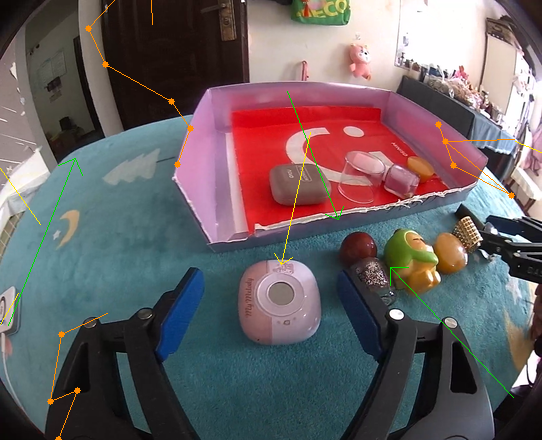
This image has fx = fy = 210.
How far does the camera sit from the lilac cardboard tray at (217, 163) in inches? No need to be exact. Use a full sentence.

From the viewpoint of this photo, the lilac cardboard tray at (217, 163) is 9 inches away.

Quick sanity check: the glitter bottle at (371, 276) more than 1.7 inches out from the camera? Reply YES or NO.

YES

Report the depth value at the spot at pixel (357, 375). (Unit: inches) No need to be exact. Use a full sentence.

The photo places the spot at pixel (357, 375) at a depth of 3 inches.

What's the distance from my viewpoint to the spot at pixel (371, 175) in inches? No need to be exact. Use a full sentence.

Measured from the camera, the spot at pixel (371, 175) is 6 inches away.

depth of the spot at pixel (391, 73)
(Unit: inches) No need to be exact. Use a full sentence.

From the viewpoint of this photo, the spot at pixel (391, 73) is 39 inches away.

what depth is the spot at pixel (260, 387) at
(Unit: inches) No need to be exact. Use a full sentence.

The distance from the camera to the spot at pixel (260, 387) is 3 inches.

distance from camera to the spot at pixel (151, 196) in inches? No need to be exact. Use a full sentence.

The spot at pixel (151, 196) has a depth from the camera of 7 inches.

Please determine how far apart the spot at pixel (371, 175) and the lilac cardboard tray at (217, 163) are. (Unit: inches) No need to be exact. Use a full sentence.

distance from the spot at pixel (371, 175) to the lilac cardboard tray at (217, 163) is roughly 6 inches

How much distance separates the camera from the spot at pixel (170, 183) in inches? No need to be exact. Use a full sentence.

The estimated depth of the spot at pixel (170, 183) from the camera is 8 inches.

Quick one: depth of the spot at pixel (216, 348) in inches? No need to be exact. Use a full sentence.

The range from the camera to the spot at pixel (216, 348) is 4 inches.

